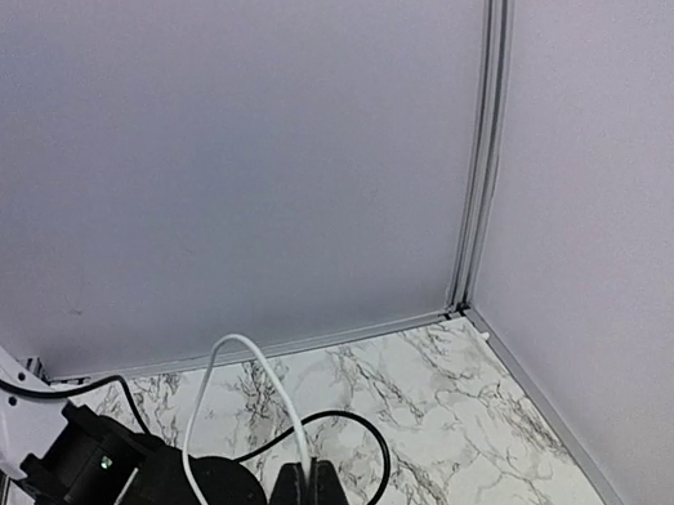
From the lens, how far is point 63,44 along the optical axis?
40.5cm

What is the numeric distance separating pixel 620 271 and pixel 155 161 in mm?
566

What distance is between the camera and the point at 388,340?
66.8cm

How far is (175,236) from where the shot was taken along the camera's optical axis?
0.569m

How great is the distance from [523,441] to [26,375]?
54.2 centimetres

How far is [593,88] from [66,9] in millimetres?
605

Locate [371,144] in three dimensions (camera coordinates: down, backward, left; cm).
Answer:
(-14.6, -59.4, -4.8)

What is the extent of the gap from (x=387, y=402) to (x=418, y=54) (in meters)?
0.463

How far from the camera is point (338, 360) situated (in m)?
0.632

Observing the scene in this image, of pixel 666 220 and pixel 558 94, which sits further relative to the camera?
pixel 558 94

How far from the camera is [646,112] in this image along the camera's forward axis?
1.189 feet

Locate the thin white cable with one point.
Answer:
(236,338)

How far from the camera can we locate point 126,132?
483mm

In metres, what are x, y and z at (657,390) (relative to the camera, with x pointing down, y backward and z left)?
(0.147, -0.379, -0.350)

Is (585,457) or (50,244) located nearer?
(585,457)

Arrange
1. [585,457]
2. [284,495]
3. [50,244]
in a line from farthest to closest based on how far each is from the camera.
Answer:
1. [50,244]
2. [585,457]
3. [284,495]

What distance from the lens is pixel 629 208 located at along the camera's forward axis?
0.409m

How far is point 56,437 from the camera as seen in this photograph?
0.719 ft
